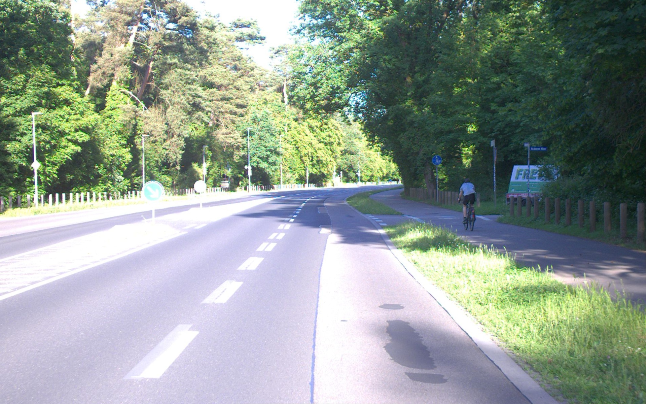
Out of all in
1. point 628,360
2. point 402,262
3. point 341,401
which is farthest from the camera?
point 402,262

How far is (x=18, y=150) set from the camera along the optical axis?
69.3m

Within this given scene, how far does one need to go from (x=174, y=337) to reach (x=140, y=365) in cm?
164

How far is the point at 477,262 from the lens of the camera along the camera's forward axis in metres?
19.9

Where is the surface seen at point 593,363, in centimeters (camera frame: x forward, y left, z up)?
(942, -223, -134)

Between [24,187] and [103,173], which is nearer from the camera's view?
[24,187]

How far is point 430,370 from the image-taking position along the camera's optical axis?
9538 millimetres

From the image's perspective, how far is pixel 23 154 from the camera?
213ft

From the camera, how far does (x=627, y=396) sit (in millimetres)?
8195

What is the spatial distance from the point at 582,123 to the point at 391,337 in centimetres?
2091

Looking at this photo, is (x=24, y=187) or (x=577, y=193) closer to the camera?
(x=577, y=193)

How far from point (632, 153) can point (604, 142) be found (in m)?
4.03

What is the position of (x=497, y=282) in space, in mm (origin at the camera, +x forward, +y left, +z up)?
(17186, -2625, -1252)

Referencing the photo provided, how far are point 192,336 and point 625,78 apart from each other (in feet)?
61.4

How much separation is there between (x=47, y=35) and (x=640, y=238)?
50.9m

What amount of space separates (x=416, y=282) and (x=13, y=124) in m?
53.1

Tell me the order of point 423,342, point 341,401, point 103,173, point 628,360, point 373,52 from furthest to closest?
point 103,173 > point 373,52 > point 423,342 > point 628,360 > point 341,401

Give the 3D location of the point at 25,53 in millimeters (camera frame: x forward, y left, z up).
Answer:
(71463, 18291, 8923)

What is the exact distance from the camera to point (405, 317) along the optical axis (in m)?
13.3

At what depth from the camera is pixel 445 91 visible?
63.3 m

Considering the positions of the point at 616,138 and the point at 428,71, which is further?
the point at 428,71

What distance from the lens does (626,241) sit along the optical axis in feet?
87.0

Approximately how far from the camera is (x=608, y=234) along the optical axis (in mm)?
28896
